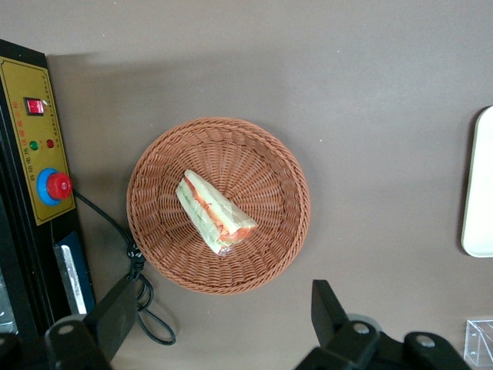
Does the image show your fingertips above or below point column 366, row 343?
above
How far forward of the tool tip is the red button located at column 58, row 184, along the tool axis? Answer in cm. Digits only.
28.5
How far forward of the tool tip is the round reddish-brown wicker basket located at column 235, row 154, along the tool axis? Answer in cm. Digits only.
34.2
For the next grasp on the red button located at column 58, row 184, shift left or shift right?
left
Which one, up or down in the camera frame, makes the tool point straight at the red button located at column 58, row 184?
up
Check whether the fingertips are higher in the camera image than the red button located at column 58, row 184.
no
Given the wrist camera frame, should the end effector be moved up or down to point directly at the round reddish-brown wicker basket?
up
